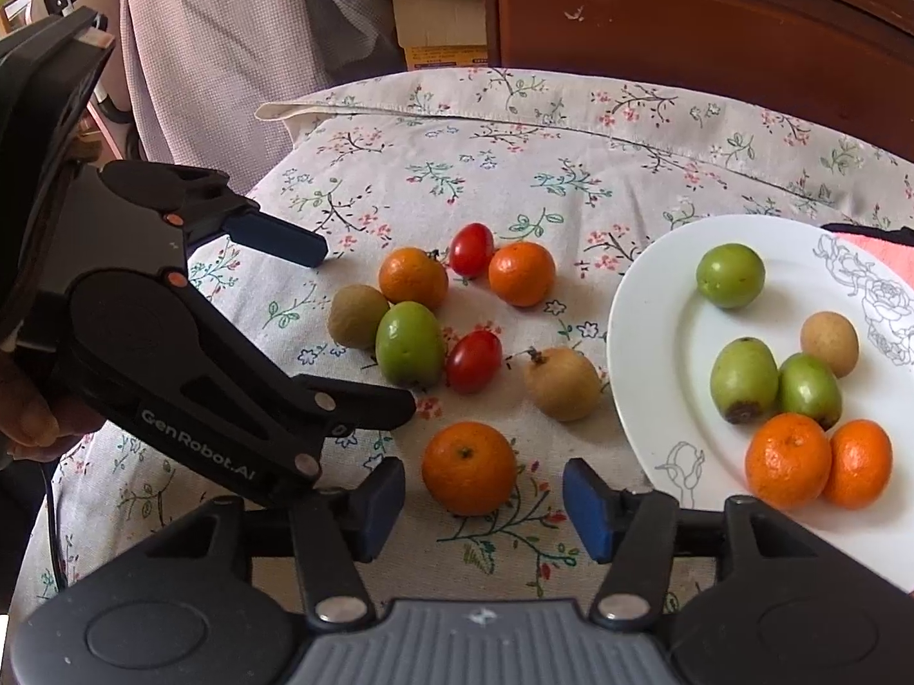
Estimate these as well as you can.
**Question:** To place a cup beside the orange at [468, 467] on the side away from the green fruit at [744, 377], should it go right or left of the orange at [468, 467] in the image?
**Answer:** left

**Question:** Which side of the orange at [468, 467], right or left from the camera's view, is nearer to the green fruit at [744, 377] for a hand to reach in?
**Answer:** right

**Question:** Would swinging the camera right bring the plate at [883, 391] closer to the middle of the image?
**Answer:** yes

